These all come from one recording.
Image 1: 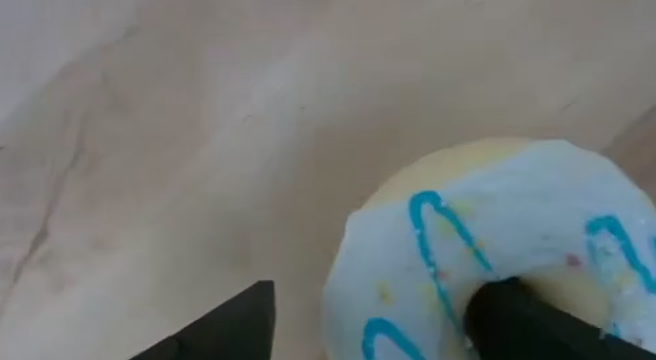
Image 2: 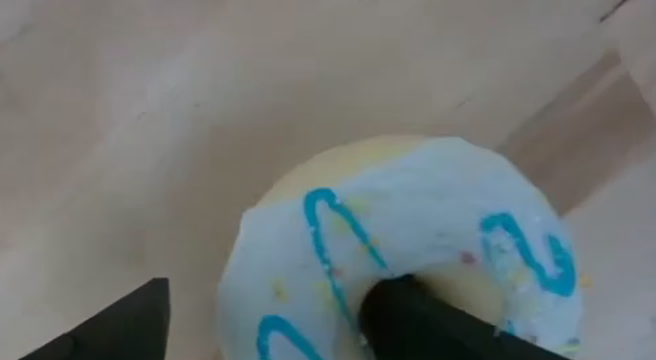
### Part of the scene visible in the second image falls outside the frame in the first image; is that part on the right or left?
right

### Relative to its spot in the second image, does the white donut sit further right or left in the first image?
right

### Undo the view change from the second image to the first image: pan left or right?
right

